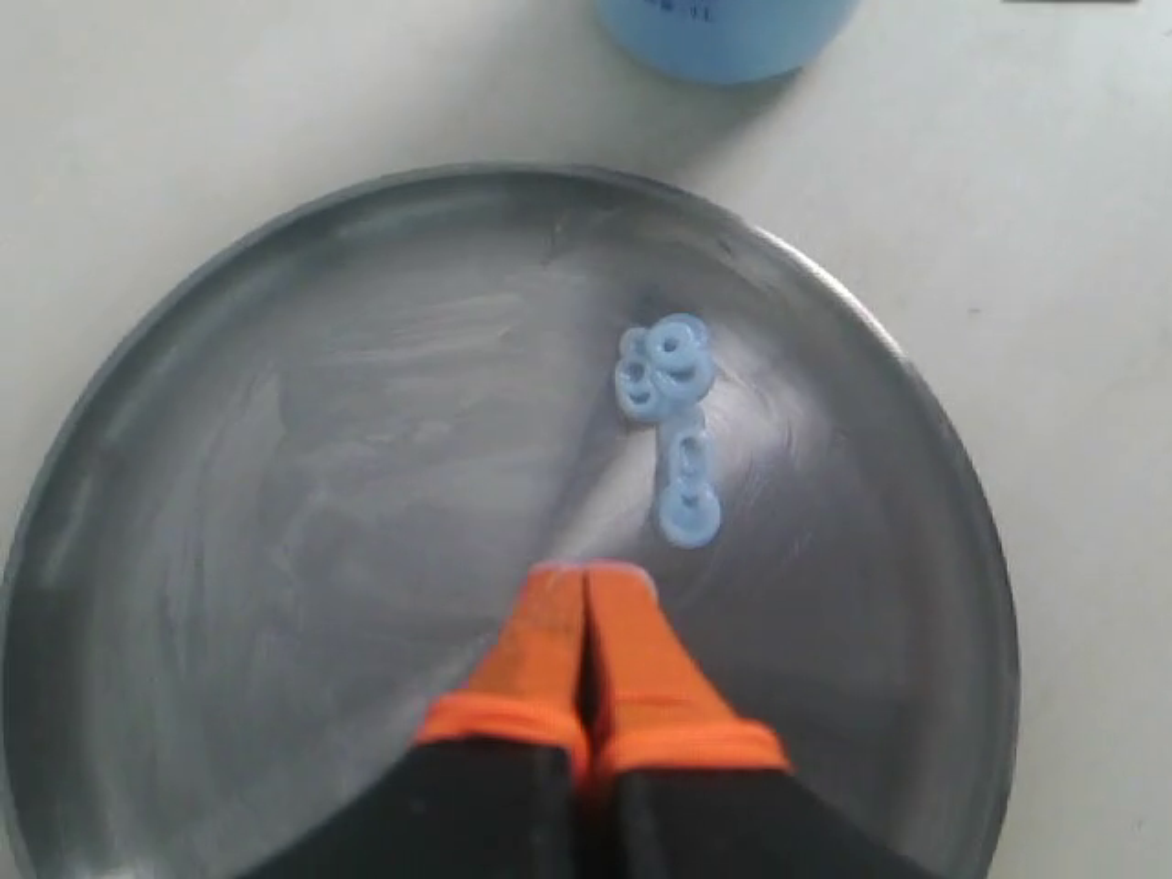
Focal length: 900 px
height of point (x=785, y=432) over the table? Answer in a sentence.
Its height is 0 mm.
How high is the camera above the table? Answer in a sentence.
The camera is at 253 mm.
